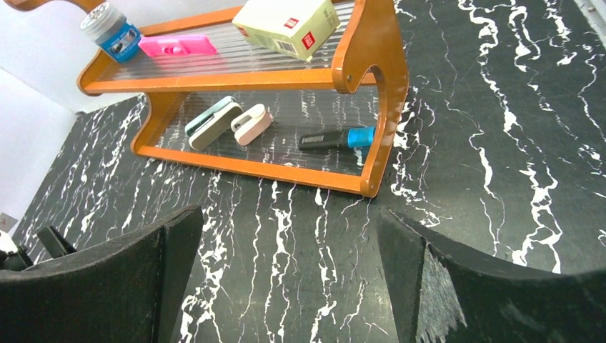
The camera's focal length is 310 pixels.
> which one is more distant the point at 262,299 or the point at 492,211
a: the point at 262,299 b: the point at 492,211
a
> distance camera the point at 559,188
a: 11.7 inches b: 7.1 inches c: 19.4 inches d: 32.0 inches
a
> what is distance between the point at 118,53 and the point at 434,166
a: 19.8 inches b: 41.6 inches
a
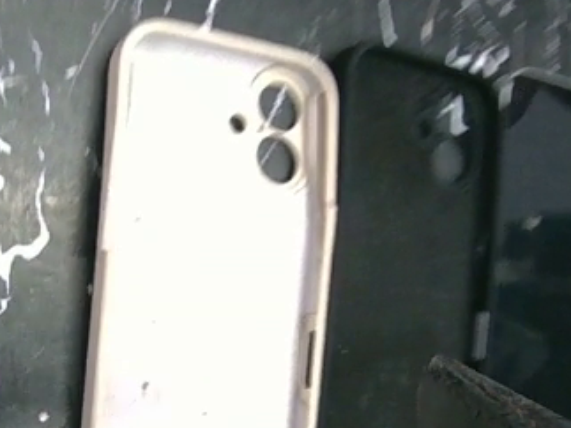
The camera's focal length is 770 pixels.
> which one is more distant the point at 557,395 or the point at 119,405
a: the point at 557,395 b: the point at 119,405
a
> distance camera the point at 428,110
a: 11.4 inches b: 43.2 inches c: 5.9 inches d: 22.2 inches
a
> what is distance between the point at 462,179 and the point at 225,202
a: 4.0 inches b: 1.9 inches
a
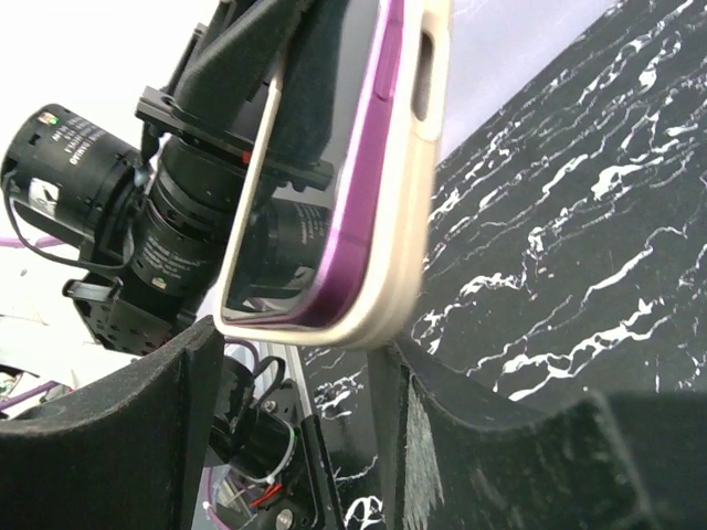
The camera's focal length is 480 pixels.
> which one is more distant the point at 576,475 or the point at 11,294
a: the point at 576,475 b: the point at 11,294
b
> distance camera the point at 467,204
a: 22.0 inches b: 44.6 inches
a
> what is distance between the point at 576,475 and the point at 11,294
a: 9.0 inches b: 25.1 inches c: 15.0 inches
c
